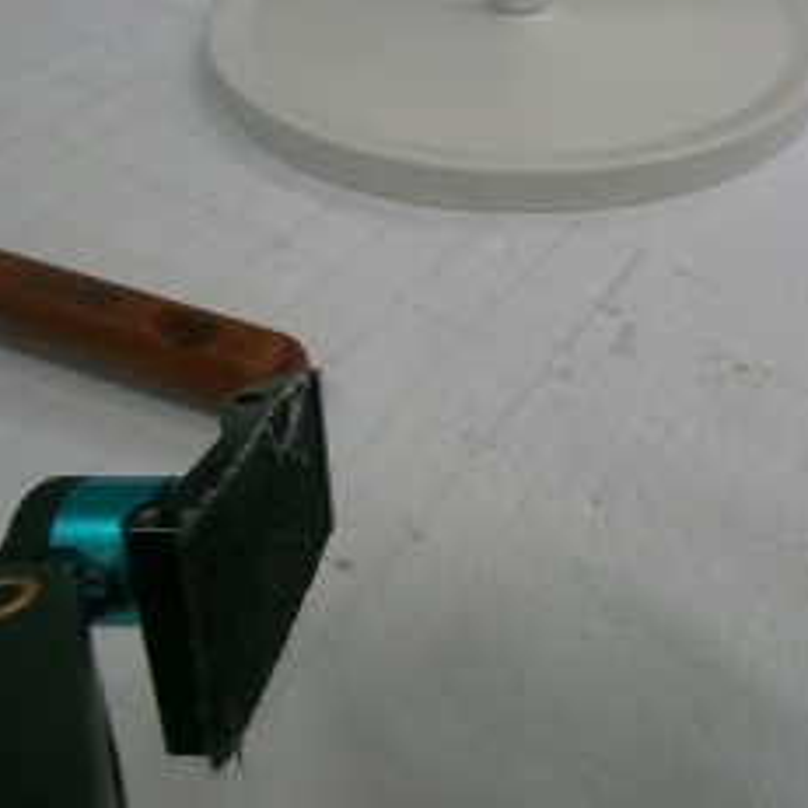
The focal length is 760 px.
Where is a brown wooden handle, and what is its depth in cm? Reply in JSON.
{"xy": [187, 351], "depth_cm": 14.2}
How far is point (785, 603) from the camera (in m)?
0.127
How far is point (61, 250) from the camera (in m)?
0.186
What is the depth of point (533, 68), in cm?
22.7
